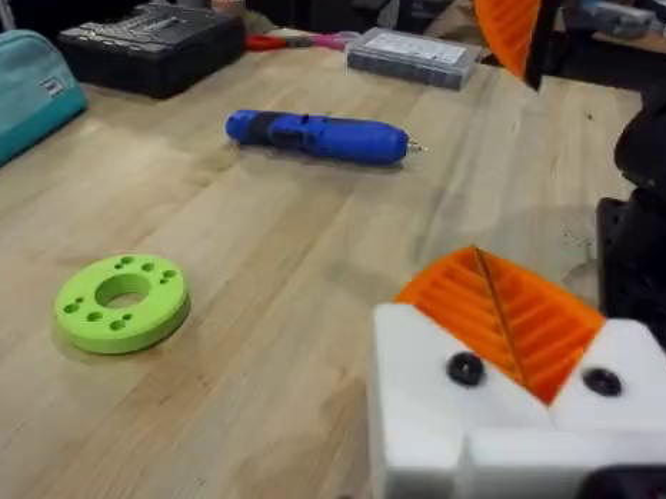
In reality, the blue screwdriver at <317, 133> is 2 in wide.
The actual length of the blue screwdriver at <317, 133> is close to 8 in.
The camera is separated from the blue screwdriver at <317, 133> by 22 in.
